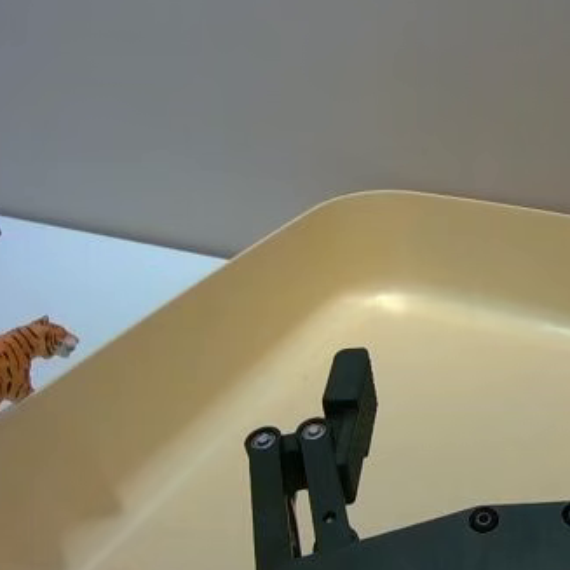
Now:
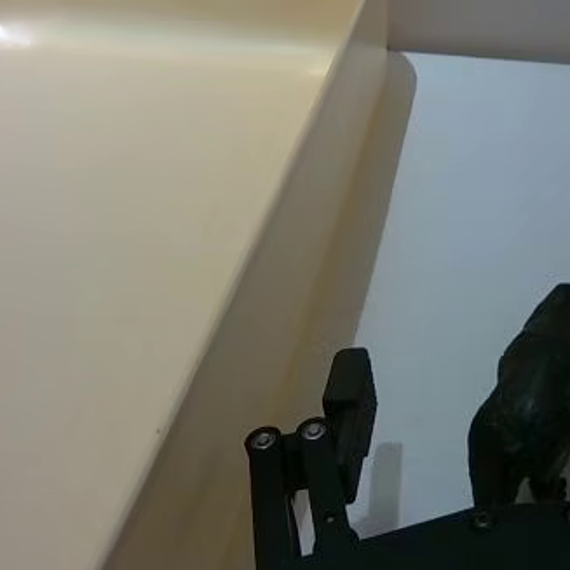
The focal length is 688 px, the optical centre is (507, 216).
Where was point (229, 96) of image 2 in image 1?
[548, 372]
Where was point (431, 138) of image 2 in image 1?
out of view
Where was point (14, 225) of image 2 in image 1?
[400, 462]
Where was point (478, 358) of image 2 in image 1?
out of view
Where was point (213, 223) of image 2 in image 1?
[543, 486]
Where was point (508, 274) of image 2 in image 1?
out of view
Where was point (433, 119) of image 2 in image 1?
out of view
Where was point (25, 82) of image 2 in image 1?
[401, 341]
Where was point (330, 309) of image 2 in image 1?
out of view
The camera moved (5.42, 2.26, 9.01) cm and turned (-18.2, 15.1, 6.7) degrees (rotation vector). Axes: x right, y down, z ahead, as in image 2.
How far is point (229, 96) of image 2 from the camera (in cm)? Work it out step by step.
Match in image 1: (548, 372)
Lens distortion: small
Without the rotation = (548, 372) rotated by (18.2, -15.1, -6.7) degrees = (370, 156)
Disparity in x = 370 - 229 = 141 px
Pixels from centre = 370 - 507 = -137 px
Depth = (focal length · move right - pixels from centre · move ahead) / disparity = (688 · 5.42 - (-137) · 9.01) / 141 = (3728.96 - (-1234.37)) / 141 = 4963.33 / 141 = 35.2 cm
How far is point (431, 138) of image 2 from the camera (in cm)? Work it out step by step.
Match in image 1: out of view, so can't triangulate
Estimated depth ≈ 33.0 cm
